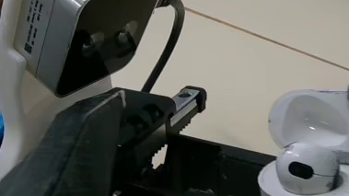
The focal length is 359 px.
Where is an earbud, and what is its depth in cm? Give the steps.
Position in the image: (307, 168)
Edge pixels: (276, 168), (338, 168)
Span in the image = 338 - 276 = 62 px
Actual span ~ 1.6 cm
Distance from the camera = focal length * actual span / span in the image = 359 * 1.6 / 62 = 9.3 cm
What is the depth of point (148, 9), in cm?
12.9
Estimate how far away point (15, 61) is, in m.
0.109
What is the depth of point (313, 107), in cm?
10.7
